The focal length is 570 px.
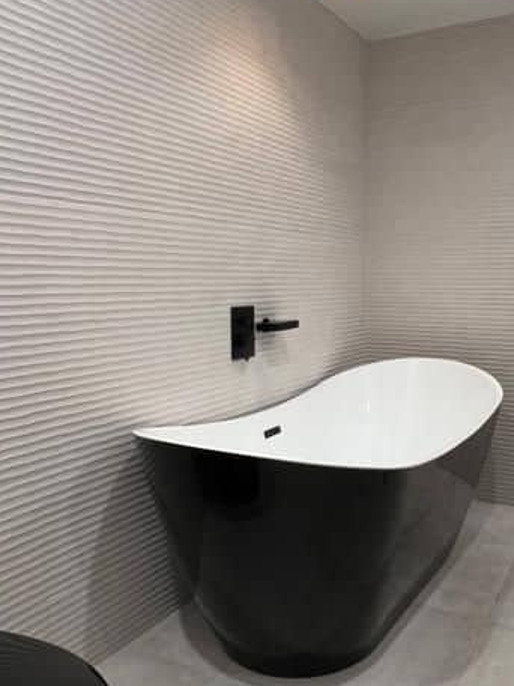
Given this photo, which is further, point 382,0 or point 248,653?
point 382,0

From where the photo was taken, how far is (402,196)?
9.76ft

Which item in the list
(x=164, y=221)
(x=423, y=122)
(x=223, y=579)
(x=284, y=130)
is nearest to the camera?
(x=223, y=579)

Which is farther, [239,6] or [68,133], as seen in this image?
[239,6]

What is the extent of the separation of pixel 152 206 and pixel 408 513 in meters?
1.19

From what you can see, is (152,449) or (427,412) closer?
(152,449)

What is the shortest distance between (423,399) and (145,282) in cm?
161

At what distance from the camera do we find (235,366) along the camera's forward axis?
225 cm

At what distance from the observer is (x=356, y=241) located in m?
3.06

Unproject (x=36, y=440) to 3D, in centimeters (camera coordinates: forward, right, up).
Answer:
(157, -54, -25)

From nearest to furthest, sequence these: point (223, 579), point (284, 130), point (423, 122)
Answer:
point (223, 579) < point (284, 130) < point (423, 122)

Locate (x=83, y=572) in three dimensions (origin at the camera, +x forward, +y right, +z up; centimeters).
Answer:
(172, -47, -65)

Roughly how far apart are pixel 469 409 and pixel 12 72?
216 centimetres

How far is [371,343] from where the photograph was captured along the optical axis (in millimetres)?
3182

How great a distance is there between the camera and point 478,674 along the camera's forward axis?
1.56 m

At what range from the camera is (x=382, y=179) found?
303cm

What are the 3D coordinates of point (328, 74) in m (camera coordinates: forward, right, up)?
(2.71, 0.37, 1.29)

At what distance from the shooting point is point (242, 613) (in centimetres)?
159

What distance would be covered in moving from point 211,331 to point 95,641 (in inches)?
40.2

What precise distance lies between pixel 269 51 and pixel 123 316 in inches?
50.8

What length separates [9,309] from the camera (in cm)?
150

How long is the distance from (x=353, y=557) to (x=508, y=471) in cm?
168

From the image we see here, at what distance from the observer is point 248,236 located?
225 centimetres
